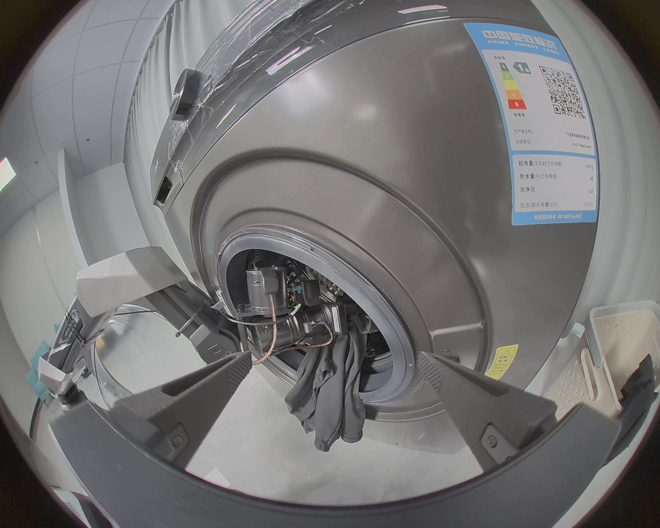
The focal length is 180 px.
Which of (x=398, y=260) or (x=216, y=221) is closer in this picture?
(x=398, y=260)

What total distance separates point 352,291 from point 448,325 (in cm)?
8.4

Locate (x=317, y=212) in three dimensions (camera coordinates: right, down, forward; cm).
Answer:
(-1.0, -3.9, 13.2)

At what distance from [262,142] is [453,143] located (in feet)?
0.41

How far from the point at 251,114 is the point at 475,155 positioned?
0.15m

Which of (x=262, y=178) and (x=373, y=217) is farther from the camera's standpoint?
(x=262, y=178)

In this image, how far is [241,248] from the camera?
7.72 inches

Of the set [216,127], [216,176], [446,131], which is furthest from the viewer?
[216,176]

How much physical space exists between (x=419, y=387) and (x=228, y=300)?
332 millimetres

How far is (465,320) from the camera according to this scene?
0.365 feet

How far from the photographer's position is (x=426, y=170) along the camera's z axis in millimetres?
80

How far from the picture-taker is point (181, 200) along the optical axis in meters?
0.21

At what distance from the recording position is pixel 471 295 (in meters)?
0.10

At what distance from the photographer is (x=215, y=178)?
0.16 m

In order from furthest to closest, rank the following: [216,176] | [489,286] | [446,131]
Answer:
[216,176] > [489,286] > [446,131]

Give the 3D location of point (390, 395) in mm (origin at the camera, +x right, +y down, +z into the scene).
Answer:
(84, 183, 207)

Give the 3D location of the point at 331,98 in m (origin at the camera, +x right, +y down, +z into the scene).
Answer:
(0.001, -0.094, 0.079)

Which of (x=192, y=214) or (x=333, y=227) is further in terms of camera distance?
(x=192, y=214)

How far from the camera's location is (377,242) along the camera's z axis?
0.395 ft

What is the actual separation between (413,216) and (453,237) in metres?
0.03

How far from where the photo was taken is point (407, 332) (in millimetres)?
144

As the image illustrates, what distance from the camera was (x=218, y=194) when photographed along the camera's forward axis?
176 millimetres

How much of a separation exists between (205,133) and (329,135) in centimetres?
13.5
